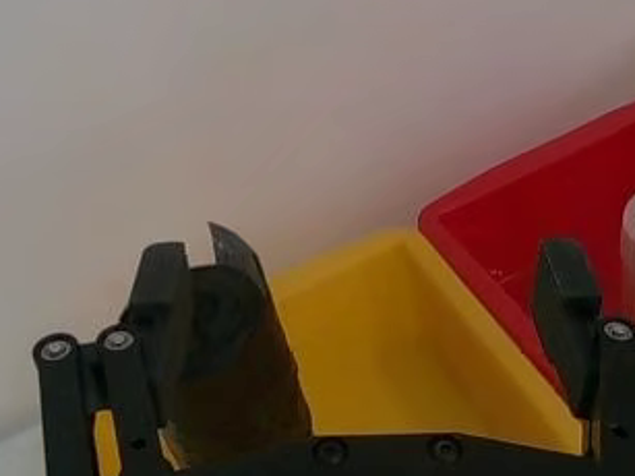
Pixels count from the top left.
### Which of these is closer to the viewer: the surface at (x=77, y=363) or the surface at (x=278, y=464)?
surface at (x=278, y=464)

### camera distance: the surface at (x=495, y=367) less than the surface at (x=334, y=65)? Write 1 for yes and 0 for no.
1

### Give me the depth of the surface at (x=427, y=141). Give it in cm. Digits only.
45

